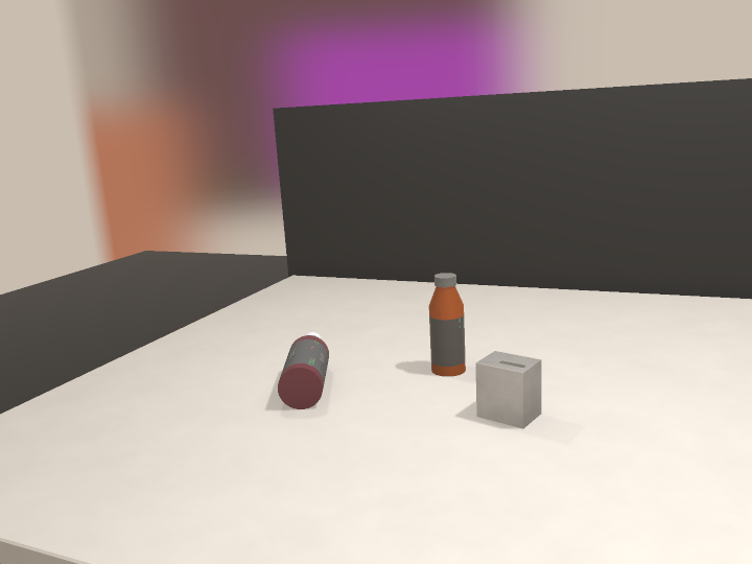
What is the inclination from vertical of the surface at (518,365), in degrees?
89
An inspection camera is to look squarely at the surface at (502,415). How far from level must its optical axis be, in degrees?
0
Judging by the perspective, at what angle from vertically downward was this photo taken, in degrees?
76
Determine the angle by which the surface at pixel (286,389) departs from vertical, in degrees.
0
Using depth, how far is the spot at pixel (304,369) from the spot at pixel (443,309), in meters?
0.207
